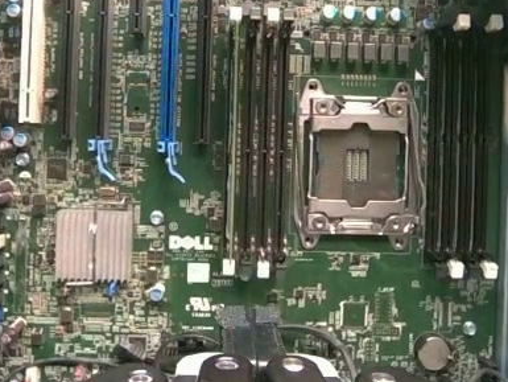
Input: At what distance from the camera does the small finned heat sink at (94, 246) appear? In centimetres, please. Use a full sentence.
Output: The camera is separated from the small finned heat sink at (94, 246) by 31 centimetres.
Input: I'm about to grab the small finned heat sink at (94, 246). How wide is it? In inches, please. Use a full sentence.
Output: The width across the small finned heat sink at (94, 246) works out to 2 inches.
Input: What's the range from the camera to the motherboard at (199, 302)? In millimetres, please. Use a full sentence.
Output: The distance from the camera to the motherboard at (199, 302) is 318 millimetres.
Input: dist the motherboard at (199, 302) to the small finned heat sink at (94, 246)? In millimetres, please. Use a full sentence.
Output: Measured point to point, the motherboard at (199, 302) and the small finned heat sink at (94, 246) are 73 millimetres apart.
